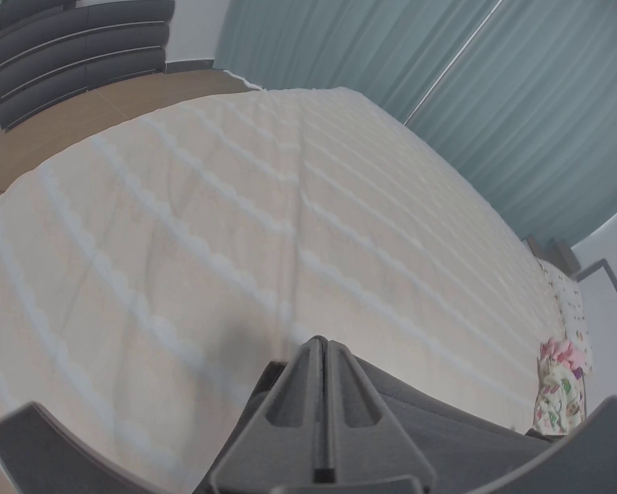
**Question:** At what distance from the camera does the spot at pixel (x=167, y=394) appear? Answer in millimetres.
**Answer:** about 116 mm

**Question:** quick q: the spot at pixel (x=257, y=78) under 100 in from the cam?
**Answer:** yes

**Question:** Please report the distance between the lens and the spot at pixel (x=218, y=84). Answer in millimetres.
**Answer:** about 1327 mm

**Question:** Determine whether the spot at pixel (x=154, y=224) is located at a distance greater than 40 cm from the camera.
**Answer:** no

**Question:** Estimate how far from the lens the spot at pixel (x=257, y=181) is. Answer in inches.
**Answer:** about 10.4 in

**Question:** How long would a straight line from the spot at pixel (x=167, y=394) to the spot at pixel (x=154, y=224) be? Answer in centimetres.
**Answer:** about 14.7 cm

